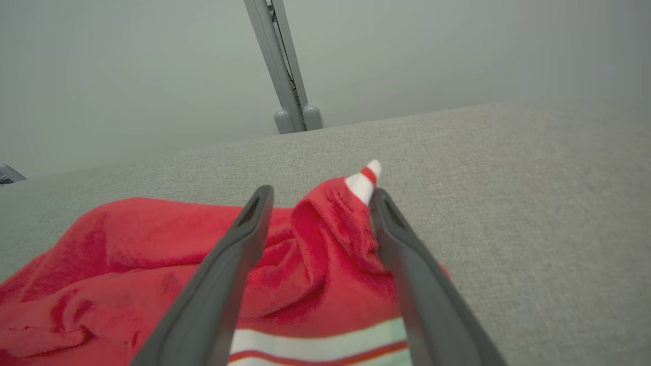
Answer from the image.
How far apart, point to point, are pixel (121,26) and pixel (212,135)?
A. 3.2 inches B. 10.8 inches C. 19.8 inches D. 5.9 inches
B
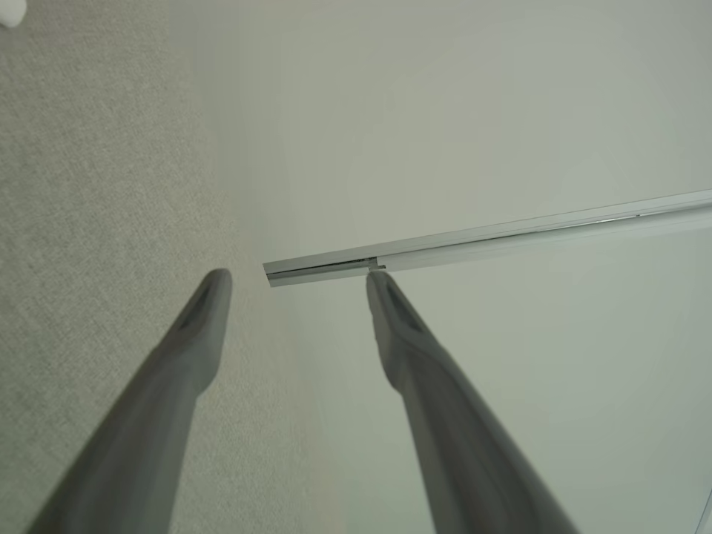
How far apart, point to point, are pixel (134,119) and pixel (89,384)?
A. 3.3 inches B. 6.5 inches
B
